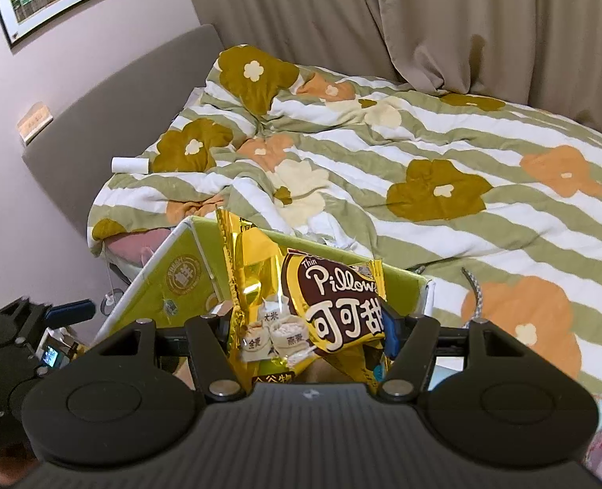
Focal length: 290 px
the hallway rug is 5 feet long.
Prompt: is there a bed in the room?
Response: yes, there's a bed in the room.

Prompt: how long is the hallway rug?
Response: 5 feet

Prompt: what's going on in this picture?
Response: a gripper is holding up a shiny snack packet over an open box, with a patterned bed behind it.

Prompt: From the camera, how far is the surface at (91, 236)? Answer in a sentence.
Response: The surface at (91, 236) lies at roughly 28.6 inches from the camera.

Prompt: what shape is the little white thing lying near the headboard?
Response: a cylinder

